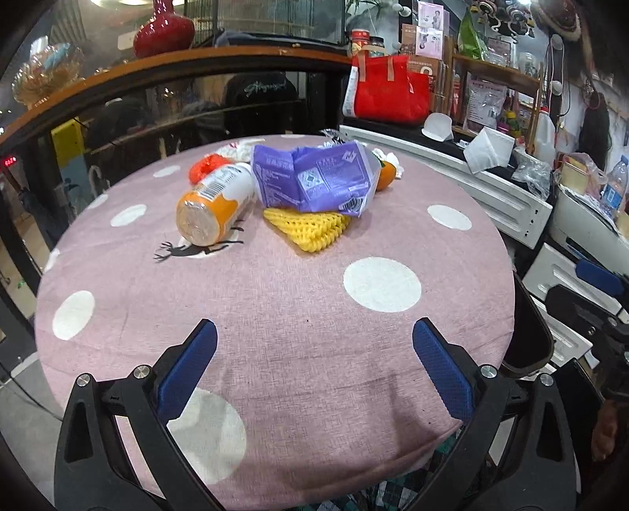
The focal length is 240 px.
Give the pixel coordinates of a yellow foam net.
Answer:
(310, 228)

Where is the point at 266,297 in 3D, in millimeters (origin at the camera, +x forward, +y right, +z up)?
(190, -39, -35)

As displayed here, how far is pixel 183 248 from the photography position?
23.7 centimetres

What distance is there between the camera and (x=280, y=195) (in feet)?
0.821

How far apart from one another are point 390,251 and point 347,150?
0.113m

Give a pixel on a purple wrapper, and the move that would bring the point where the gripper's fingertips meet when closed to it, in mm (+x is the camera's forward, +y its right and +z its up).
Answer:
(315,177), offset (109, 0, 114)

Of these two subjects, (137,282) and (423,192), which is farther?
(423,192)

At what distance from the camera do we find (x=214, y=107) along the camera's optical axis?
107.4cm

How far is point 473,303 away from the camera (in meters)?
0.186

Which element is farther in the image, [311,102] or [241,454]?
[311,102]

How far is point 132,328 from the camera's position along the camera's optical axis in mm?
153

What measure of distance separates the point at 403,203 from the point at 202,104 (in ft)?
4.184

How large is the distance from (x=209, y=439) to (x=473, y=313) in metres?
0.222

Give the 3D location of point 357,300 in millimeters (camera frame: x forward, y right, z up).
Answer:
(191, 34, -37)

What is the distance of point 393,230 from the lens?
0.898 ft

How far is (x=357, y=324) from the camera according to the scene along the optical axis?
0.565ft

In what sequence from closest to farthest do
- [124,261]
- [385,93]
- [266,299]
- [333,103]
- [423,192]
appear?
[266,299] < [124,261] < [423,192] < [385,93] < [333,103]

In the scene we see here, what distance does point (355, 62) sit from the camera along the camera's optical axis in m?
0.678

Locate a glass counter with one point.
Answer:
(177,109)

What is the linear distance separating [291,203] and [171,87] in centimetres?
129.8

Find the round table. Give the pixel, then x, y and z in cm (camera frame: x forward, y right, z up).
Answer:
(275,314), at (17.9, -3.1, -4.5)
